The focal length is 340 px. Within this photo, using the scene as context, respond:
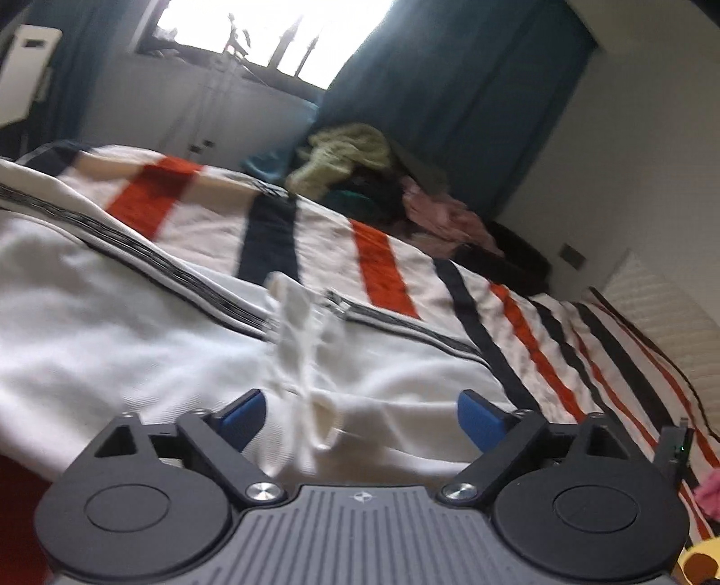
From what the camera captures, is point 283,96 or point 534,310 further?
point 283,96

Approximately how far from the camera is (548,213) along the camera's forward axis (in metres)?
1.787

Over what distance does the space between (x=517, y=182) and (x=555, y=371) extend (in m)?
1.757

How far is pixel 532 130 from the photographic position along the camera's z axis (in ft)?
5.814

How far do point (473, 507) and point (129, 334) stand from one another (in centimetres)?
25.2

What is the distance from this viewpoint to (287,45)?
4.267 ft

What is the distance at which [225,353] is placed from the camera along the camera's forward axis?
9.87 inches

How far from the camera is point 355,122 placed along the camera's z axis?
148.7cm

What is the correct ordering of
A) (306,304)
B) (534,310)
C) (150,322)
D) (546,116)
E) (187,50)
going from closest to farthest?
1. (150,322)
2. (306,304)
3. (534,310)
4. (187,50)
5. (546,116)

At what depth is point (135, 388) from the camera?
181mm

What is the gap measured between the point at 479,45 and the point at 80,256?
2059mm

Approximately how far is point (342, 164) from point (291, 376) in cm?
124.3

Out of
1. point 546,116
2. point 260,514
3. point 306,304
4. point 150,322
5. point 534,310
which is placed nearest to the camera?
point 260,514

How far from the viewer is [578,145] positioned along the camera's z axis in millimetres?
1601

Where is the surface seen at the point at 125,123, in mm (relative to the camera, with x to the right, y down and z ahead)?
(-1176, -932, 1135)

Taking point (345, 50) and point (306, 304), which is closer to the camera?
point (306, 304)

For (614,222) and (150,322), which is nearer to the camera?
(150,322)

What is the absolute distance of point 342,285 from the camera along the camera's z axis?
515 millimetres

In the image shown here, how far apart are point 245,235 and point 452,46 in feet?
5.602

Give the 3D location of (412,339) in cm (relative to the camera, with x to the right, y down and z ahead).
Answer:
(5.6, 3.1, 38.3)

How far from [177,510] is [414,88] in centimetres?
188.4

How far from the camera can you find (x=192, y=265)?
0.325 meters

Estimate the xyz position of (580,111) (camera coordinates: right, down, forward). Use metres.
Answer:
(1.440, -1.340, 1.578)
